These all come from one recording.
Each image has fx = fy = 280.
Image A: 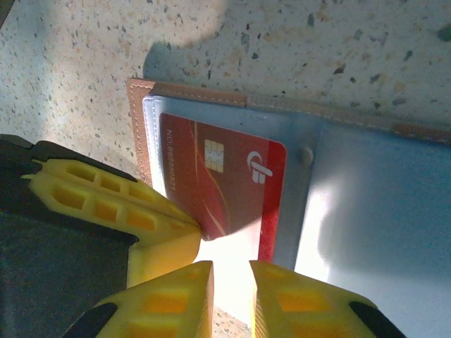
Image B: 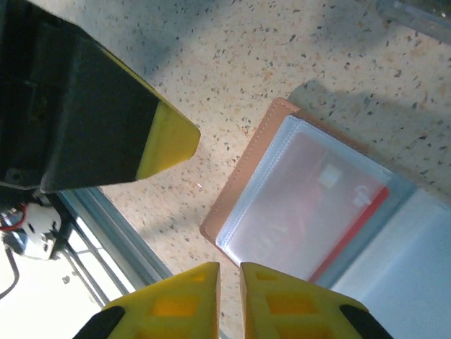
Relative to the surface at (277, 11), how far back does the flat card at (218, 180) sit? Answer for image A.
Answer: I'd say 2.3 centimetres.
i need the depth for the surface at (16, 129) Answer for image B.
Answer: Somewhere near 10.2 centimetres.
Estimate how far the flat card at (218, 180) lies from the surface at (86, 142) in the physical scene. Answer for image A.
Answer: About 10.6 centimetres apart.
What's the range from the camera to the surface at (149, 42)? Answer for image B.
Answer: It's 21.8 centimetres away.
